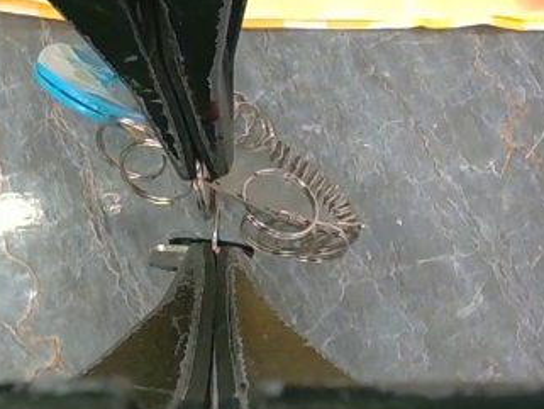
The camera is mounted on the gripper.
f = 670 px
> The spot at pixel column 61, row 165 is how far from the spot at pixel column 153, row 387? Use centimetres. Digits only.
25.3
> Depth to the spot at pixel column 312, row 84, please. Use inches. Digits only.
14.3
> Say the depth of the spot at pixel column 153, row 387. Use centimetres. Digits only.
7.8
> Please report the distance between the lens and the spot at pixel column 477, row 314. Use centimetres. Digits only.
35.2
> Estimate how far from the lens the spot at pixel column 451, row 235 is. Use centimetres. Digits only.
36.0
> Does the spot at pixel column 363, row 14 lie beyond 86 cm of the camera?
no
